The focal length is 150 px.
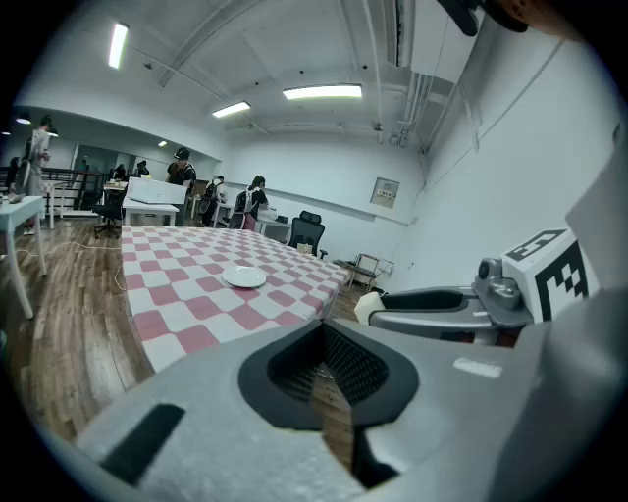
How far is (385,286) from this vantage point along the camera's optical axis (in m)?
2.843

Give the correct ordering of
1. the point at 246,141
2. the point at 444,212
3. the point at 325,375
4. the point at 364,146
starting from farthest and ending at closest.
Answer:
the point at 246,141 → the point at 364,146 → the point at 444,212 → the point at 325,375

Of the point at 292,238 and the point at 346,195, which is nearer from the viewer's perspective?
the point at 292,238

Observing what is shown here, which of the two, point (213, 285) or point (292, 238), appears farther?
point (292, 238)

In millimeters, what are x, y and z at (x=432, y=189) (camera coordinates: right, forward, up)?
(1809, 1915, 949)

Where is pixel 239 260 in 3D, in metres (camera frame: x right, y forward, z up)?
(-0.351, 0.622, -0.049)

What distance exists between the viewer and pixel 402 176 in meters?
2.549

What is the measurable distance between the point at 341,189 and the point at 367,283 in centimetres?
199.7

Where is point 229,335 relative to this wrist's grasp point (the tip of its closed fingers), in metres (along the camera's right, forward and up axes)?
(-0.188, 0.140, -0.122)

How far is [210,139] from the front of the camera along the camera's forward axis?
3.226m

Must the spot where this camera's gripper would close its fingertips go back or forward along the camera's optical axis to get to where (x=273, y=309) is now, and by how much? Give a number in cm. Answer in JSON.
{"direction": "forward", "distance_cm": 27.3}

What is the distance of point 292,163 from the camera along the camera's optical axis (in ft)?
10.718

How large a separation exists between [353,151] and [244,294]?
3.446m

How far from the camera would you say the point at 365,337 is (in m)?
0.076

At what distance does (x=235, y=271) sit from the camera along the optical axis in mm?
500

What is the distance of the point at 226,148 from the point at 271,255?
523.4cm

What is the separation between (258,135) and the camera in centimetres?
354.2

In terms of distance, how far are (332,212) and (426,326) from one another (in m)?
3.139

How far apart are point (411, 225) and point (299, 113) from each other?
3365mm

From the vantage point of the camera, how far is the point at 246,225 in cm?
246.2

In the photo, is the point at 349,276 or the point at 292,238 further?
the point at 292,238

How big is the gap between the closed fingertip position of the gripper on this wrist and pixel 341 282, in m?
0.668

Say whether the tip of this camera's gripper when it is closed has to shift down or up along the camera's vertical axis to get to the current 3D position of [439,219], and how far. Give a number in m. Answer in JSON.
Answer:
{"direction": "up", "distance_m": 0.423}

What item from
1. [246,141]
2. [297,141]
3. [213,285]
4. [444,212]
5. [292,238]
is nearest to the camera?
[213,285]

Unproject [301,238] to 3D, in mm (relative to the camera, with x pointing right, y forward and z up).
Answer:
(-248, 2261, 165)

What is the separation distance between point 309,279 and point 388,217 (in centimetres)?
262.9

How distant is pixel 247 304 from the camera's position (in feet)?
1.201
